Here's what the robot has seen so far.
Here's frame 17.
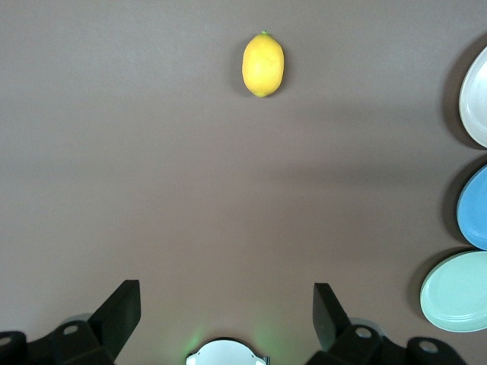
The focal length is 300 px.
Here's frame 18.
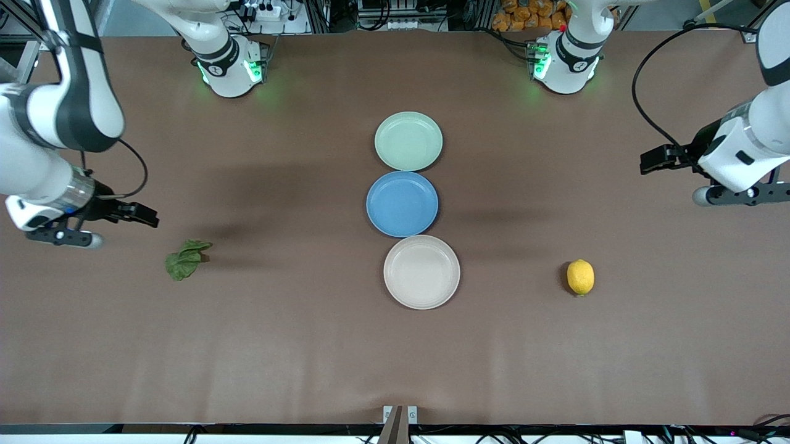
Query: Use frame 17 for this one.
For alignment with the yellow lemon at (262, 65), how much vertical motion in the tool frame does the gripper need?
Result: Target offset 8.3 in up.
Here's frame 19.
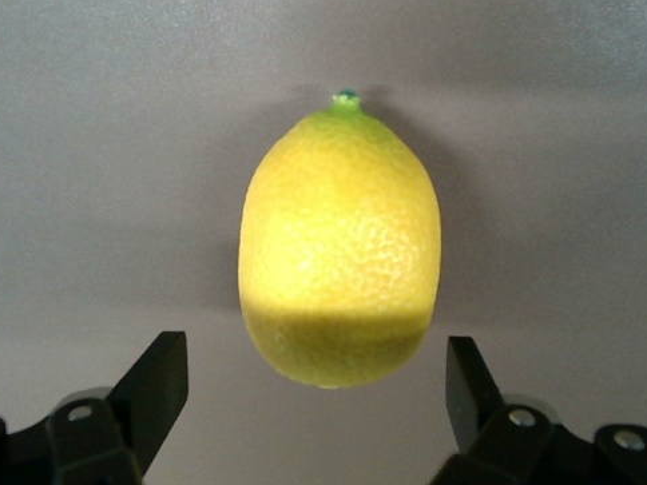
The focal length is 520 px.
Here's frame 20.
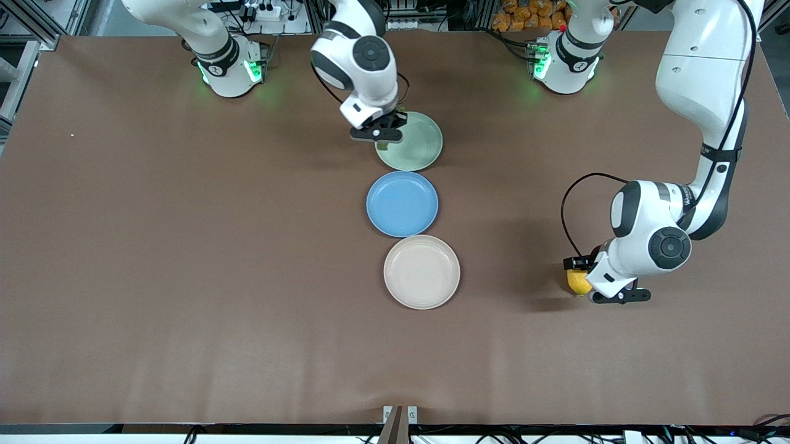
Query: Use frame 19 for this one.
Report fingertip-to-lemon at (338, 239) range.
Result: Around 2.1 in, I'd say.
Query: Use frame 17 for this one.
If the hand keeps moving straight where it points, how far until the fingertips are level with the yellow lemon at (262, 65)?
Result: 10.9 in or so.
